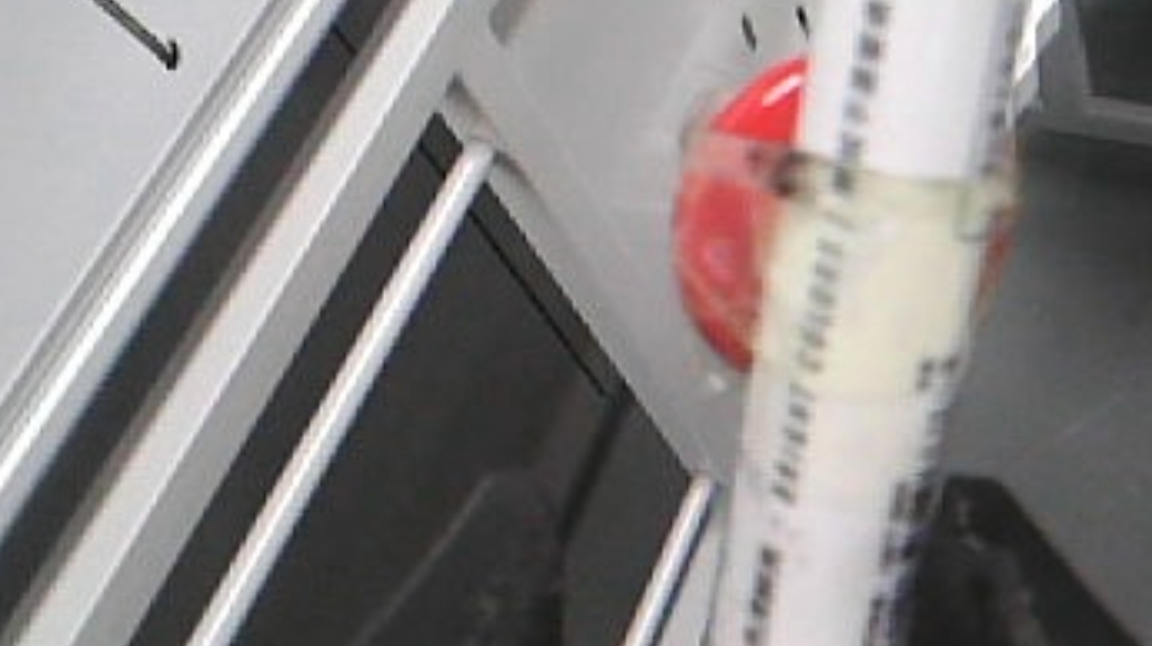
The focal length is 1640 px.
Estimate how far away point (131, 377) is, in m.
0.383
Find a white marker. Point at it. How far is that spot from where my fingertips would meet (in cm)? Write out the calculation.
Where the fingertips would meet: pixel (732, 593), depth ≈ 11.6 cm
White marker: pixel (880, 244), depth ≈ 9.7 cm
Forward = object depth - fingertip depth = 9.7 - 11.6 = -1.9 cm
Right of the fingertips ≈ 0.9 cm
Down from the fingertips ≈ -2.6 cm
Distance = sqrt(forward^2 + right^2 + down^2) = sqrt((-1.9)^2 + 0.9^2 + (-2.6)^2) = 3.3 cm
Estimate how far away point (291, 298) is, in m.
0.420
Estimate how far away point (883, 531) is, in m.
0.106
